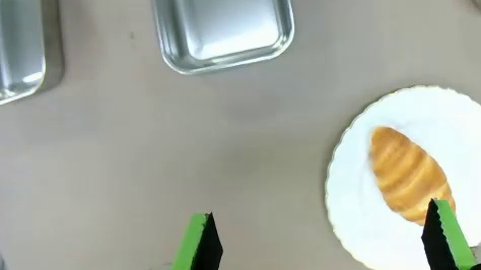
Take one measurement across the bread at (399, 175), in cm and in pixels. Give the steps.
Real size ~ 6.4 cm
Edge pixels: (379, 189), (430, 156)
Apparent size = sqrt((430 - 379)**2 + (189 - 156)**2) = 61 px
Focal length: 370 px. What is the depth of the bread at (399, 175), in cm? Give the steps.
Distance = focal length * real size / apparent size = 370 * 6.4 / 61 = 38.8 cm
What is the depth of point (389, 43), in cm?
38.7
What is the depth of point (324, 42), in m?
0.386
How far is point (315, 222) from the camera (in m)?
0.407
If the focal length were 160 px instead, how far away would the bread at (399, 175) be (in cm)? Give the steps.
Distance = focal length * real size / apparent size = 160 * 6.4 / 61 = 16.8 cm
